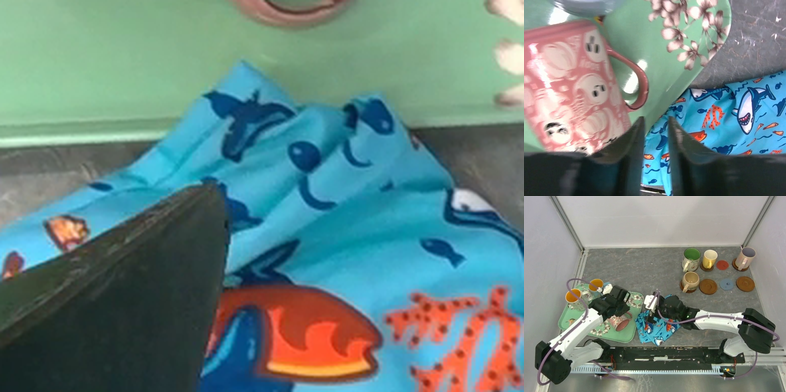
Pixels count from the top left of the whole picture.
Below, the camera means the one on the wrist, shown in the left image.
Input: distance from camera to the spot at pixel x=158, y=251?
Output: Approximately 12.6cm
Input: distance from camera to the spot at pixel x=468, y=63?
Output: Approximately 29.2cm
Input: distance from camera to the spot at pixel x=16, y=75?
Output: Approximately 29.2cm
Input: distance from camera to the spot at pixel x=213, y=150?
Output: Approximately 25.8cm
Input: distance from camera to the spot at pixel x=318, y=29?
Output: Approximately 29.4cm
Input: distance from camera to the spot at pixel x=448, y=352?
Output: Approximately 25.0cm
